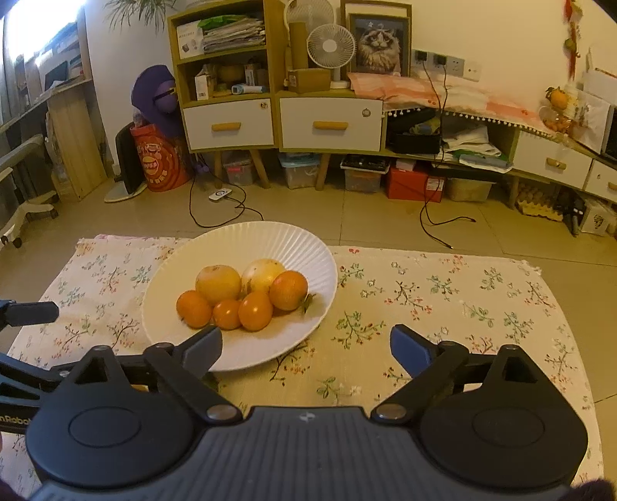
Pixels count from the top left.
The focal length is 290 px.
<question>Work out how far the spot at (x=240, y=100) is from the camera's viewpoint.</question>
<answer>89.5 cm.</answer>
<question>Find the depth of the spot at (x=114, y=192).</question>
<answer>128.8 cm.</answer>
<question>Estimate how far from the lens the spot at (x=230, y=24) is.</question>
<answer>70.4 cm.</answer>
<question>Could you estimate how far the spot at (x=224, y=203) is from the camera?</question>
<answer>110.1 cm.</answer>
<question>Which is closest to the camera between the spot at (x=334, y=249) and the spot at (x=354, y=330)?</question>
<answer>The spot at (x=354, y=330).</answer>
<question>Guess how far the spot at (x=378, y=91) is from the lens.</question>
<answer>82.8 cm.</answer>
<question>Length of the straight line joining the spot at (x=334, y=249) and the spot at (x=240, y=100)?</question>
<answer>81.6 cm.</answer>
